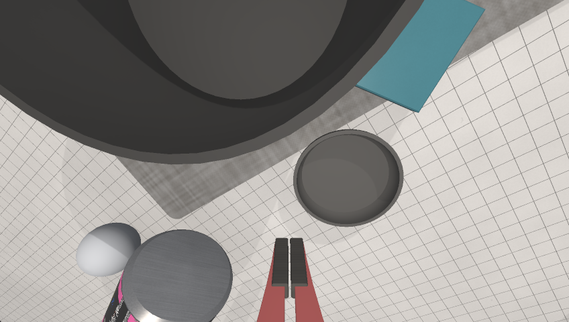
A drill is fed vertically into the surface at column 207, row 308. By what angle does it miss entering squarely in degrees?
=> 90 deg.
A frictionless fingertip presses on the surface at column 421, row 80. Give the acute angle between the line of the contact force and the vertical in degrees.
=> 0 deg.
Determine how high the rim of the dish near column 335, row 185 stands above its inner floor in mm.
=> 10 mm.
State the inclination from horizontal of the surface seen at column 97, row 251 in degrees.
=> 43 deg.
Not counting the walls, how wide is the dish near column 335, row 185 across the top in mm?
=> 66 mm.
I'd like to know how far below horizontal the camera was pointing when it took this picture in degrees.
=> 68 deg.
